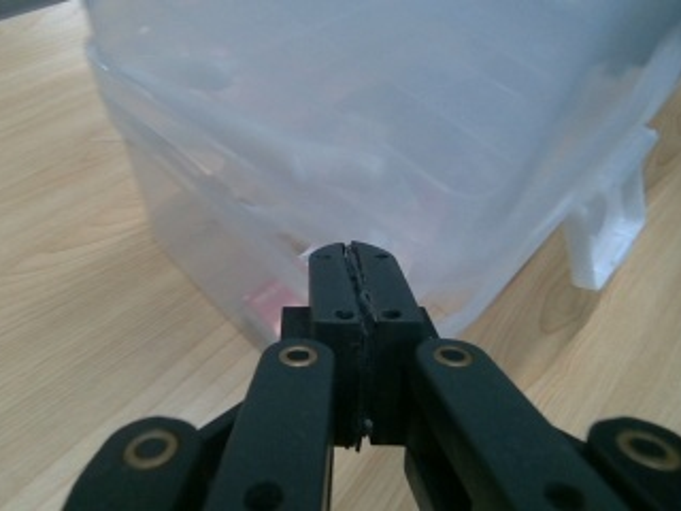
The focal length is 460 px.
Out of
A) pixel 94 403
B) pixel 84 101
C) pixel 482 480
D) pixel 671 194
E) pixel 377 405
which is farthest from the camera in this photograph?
pixel 671 194

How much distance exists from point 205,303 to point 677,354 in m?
0.271

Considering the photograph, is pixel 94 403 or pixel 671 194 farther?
pixel 671 194

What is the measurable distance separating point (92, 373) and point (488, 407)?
20.8 centimetres

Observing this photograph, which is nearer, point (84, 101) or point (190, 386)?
point (190, 386)

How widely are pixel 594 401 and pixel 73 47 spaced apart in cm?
43.8

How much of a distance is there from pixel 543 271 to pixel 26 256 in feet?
1.007

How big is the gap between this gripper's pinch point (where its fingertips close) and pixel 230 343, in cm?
13.9

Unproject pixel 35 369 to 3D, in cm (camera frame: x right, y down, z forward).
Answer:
(-14.7, 5.5, 20.9)

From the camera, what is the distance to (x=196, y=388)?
21.8 cm

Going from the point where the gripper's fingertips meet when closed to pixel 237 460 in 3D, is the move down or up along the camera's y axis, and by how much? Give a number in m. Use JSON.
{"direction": "down", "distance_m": 0.017}

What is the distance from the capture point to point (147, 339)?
9.00 inches

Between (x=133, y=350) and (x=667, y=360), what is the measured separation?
295 millimetres

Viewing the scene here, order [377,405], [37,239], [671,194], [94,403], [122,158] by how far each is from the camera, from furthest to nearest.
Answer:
[671,194], [122,158], [37,239], [94,403], [377,405]

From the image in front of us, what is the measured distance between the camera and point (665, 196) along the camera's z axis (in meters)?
0.367

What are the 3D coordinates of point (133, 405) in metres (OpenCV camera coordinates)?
(-0.098, 0.071, 0.208)

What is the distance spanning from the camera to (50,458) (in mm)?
189

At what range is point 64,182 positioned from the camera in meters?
0.274

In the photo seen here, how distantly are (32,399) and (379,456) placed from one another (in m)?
0.163

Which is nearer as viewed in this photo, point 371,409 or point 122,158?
point 371,409

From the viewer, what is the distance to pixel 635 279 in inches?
12.27

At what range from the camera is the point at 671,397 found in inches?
10.43

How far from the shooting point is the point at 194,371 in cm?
22.4

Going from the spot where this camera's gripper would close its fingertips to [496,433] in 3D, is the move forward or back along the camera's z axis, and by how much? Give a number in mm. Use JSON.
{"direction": "back", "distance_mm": 56}

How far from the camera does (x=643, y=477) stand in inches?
2.15

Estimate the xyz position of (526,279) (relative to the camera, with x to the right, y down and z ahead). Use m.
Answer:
(0.114, 0.015, 0.295)

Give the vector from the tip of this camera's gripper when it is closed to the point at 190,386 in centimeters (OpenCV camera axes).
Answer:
(-7.3, 5.6, 10.5)
